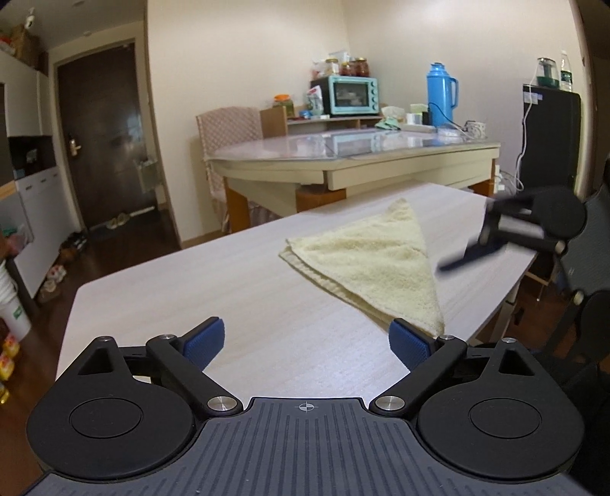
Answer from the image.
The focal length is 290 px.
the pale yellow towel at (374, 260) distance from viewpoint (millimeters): 346
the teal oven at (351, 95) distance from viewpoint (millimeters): 1844
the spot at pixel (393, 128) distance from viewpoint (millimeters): 1238
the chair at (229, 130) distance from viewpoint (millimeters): 1665
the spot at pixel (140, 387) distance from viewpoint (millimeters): 56
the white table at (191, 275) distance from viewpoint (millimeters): 364
